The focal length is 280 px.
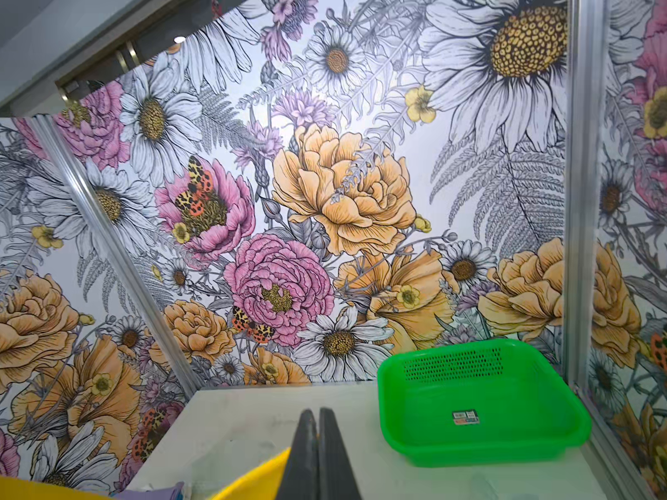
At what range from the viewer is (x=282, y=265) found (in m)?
0.79

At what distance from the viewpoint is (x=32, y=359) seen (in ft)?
2.07

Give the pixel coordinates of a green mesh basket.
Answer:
(484, 402)

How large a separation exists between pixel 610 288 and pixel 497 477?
1.304 feet

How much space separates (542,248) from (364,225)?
384mm

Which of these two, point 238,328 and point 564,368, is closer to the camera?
point 564,368

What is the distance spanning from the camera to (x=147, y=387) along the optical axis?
0.89 metres

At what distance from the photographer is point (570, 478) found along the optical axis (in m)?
0.52

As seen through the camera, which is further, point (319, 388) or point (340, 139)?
point (319, 388)

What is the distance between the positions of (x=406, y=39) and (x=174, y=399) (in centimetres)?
121.7

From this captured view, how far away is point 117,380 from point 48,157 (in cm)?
63.5

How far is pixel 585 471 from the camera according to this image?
52.0 cm

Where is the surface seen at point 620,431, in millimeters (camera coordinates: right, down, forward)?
(570, 338, 573)

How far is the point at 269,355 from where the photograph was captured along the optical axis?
3.020 ft

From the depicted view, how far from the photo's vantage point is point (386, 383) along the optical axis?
0.71 m

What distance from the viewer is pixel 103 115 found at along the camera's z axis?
2.383 ft

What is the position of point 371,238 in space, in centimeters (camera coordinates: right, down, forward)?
(9.2, -2.5, 70.2)

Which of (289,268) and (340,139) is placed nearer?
(340,139)
